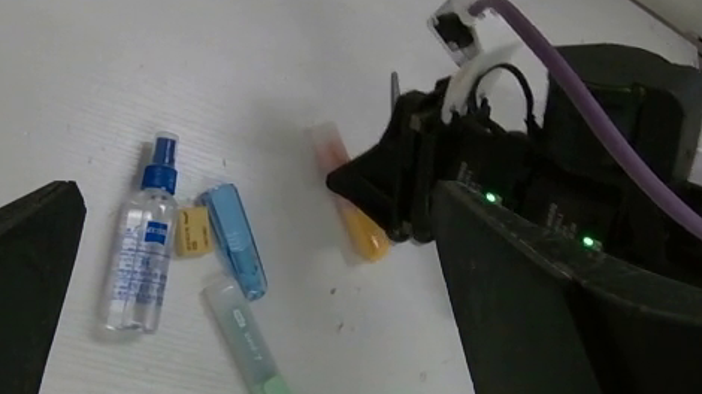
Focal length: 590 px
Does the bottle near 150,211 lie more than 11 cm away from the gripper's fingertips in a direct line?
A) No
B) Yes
B

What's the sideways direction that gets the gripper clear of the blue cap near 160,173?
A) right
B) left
A

